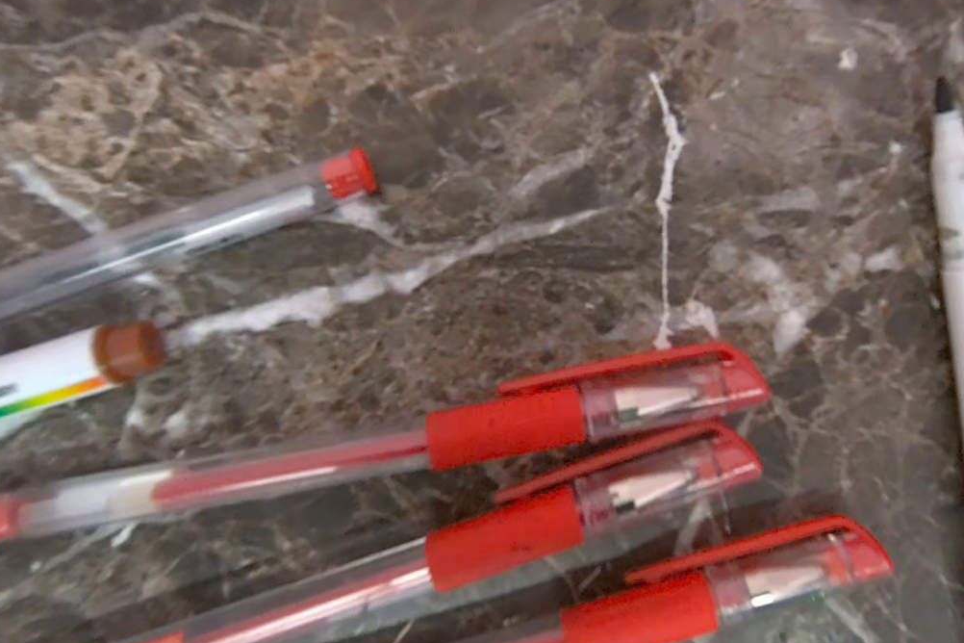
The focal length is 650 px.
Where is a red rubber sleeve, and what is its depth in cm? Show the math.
Pixel: (532, 528)
Endpoints: (428, 565), (578, 513)
Size in pixels = √((578 - 428)² + (565 - 513)²) = 159 px
Actual size ≈ 2.9 cm
Distance from the camera = focal length × actual size / size in pixels = 650 × 2.9 / 159 = 11.9 cm
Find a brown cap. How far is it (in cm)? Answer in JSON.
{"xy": [128, 348], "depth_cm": 11.6}
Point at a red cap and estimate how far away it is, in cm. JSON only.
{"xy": [346, 171], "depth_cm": 12.1}
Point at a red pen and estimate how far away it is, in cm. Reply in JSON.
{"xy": [667, 388], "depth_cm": 12.5}
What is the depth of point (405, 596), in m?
0.123
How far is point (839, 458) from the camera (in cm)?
13.5
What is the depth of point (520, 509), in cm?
12.2
